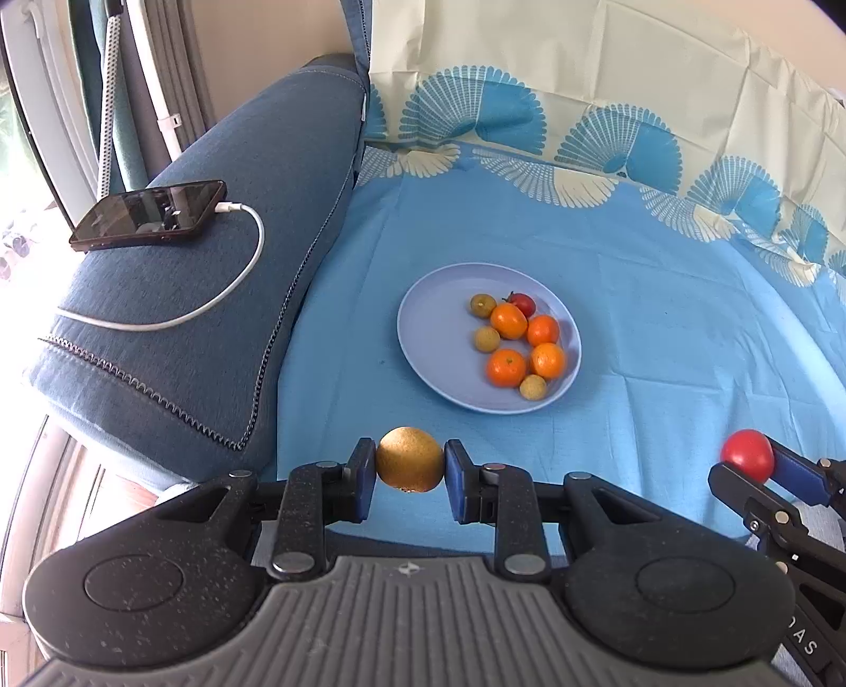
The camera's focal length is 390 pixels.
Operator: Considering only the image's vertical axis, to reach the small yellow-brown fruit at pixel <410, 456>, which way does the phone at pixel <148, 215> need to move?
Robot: down
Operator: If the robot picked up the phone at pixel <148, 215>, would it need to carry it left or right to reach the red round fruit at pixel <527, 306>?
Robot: right
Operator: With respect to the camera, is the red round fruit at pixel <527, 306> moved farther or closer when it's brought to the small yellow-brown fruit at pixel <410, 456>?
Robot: closer
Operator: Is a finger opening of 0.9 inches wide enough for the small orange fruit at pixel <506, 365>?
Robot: nope
